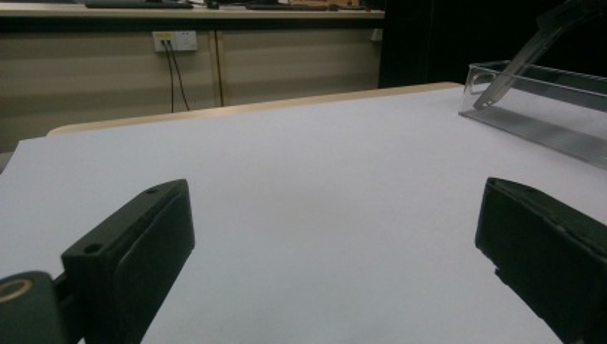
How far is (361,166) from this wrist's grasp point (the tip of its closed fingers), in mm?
214

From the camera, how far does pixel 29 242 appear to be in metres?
0.213

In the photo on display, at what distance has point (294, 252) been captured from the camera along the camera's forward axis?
21.5cm

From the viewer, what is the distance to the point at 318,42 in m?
1.592

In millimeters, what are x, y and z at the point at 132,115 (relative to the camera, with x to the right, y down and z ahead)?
(-744, -247, 1342)

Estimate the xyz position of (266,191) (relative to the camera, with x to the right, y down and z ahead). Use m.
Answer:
(-0.033, 0.017, 0.278)

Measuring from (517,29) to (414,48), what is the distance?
0.418m

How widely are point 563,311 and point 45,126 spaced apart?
1585mm

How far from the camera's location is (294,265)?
20.5 centimetres

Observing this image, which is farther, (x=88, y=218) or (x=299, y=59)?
(x=299, y=59)

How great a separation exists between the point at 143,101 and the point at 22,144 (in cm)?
110.4

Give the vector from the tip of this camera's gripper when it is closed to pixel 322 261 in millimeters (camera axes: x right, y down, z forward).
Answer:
(3, 52, 95)

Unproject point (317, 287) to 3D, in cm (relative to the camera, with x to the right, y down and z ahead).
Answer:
(0.8, 7.0, 19.0)

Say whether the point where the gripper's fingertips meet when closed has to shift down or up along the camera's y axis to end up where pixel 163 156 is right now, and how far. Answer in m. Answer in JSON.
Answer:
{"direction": "up", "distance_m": 0.024}

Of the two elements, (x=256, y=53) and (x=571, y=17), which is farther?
(x=256, y=53)

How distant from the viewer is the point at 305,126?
40.8cm

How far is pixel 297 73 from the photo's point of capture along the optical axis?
5.331 ft

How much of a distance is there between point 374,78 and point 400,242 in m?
1.806

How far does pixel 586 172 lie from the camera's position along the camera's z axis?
1.073 ft

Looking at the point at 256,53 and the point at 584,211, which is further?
the point at 256,53

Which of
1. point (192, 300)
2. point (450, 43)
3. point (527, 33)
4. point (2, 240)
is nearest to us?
point (192, 300)

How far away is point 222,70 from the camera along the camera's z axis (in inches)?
56.84

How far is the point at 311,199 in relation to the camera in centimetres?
26.9

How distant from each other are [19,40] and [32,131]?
1.084ft

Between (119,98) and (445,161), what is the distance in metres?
1.356

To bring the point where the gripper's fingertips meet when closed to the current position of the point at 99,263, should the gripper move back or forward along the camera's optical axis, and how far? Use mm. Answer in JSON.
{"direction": "back", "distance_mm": 58}

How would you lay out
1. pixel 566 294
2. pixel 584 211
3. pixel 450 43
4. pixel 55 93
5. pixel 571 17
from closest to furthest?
pixel 566 294, pixel 584 211, pixel 571 17, pixel 55 93, pixel 450 43
